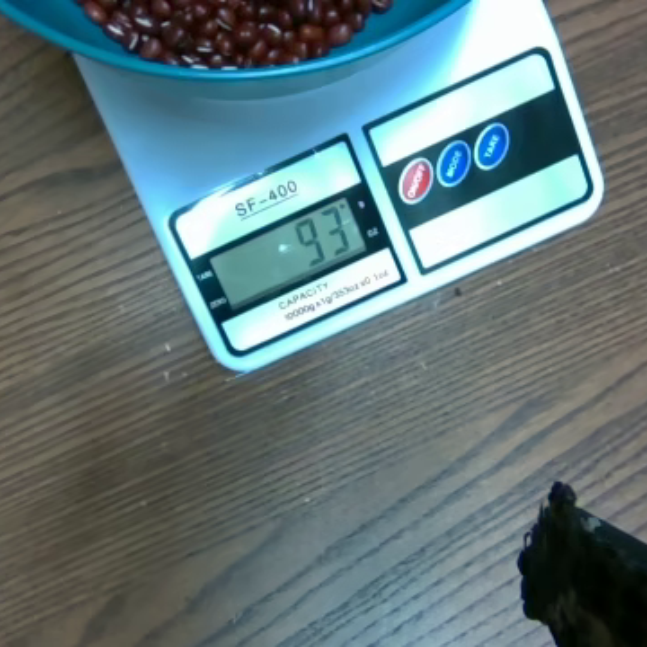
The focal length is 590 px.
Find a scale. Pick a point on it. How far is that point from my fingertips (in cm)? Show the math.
Where the fingertips would meet: at (260, 531), depth ≈ 9.5 cm
Scale: at (338, 194), depth ≈ 20.2 cm
Ahead = object depth − fingertip depth = 20.2 − 9.5 = 10.7 cm
Right of the fingertips ≈ 2.6 cm
Down from the fingertips ≈ -7.8 cm
Total distance = √(ahead² + right² + down²) = √(10.7² + 2.6² + (-7.8)²) = 13.5 cm
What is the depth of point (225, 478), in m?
0.23
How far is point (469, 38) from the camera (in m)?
0.20
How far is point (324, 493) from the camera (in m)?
0.23
